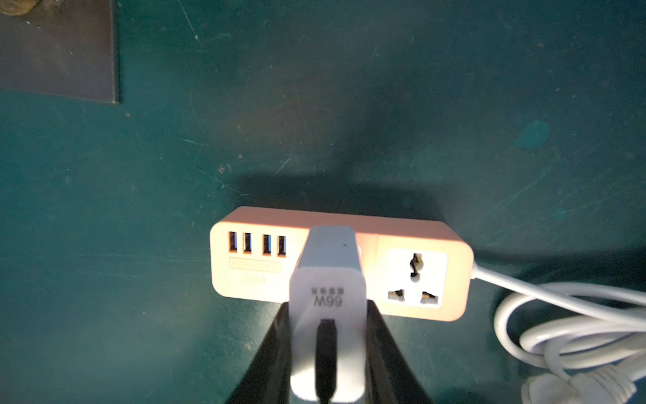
From where the camera stands, is the point at (482, 13) or the point at (274, 322) closer?
=> the point at (274, 322)
Camera-to-point at (245, 66) range (centimeters)?
=> 15.0 cm
distance the point at (118, 62) and the point at (234, 93)
Answer in centimeters.
=> 8.5 cm
Check whether the distance from the camera to the point at (234, 93) is below 40 cm. (Y/N)
=> Y
Looking at this photo, what's the depth of the point at (118, 62) (centimeters)?
=> 15.7 cm
What's the depth of the point at (578, 122) in this frame (centimeters)?
=> 13.8 cm
What depth would a depth sensor at the camera report for the point at (500, 167) (centimeters)?
=> 14.6 cm
